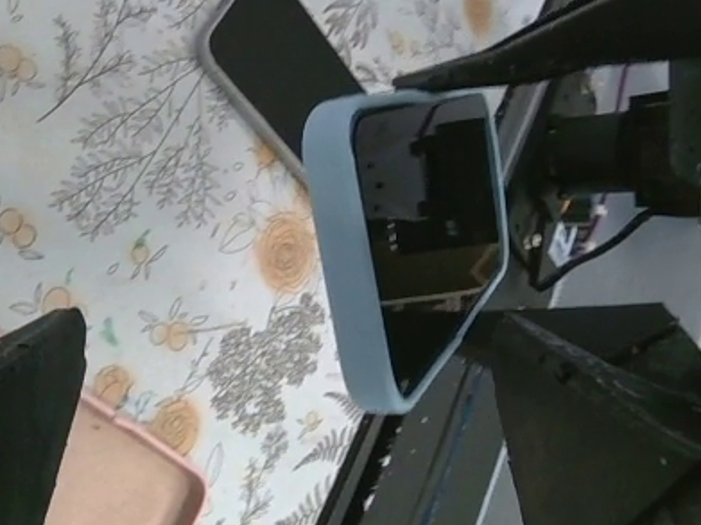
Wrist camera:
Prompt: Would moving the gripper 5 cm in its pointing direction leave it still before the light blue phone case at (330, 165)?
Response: No.

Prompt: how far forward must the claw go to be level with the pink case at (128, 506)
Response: The along-axis distance from the fingertips to the pink case at (128, 506) works out to 20 mm.

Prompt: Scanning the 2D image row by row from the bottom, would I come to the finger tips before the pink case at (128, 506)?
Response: No.

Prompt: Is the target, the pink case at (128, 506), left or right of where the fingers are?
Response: The lateral correction needed for the pink case at (128, 506) is to the left.

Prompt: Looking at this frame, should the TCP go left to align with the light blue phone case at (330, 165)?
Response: No.

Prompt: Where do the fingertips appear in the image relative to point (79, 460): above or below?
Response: The fingertips appear above point (79, 460) in the image.

